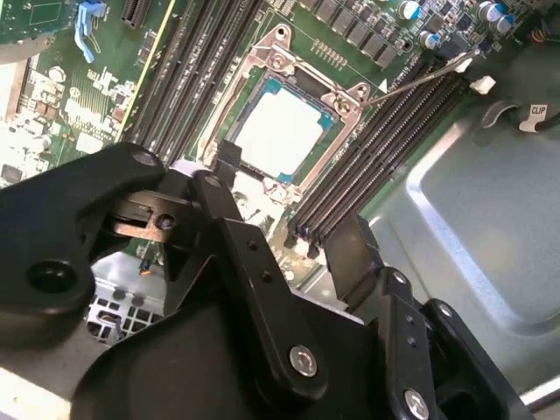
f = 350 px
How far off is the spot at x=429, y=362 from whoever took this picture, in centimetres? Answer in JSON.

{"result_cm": 8.3}

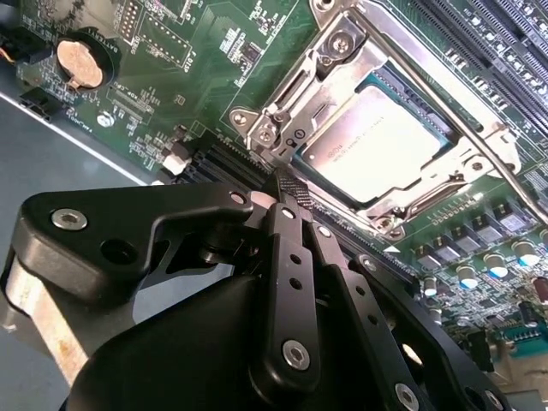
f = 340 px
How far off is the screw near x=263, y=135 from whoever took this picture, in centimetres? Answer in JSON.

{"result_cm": 14.3}

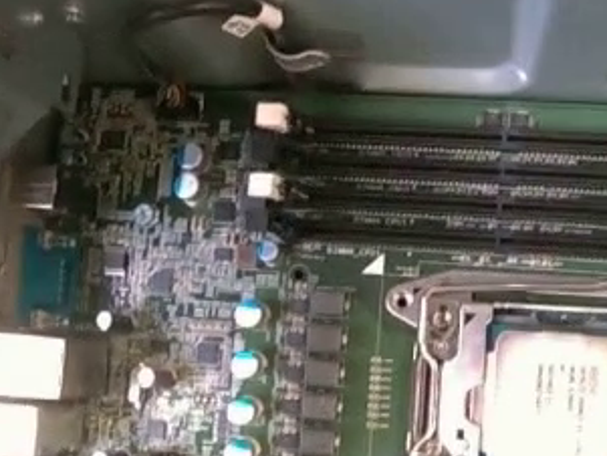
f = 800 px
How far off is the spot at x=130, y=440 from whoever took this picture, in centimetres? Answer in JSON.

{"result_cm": 24.6}

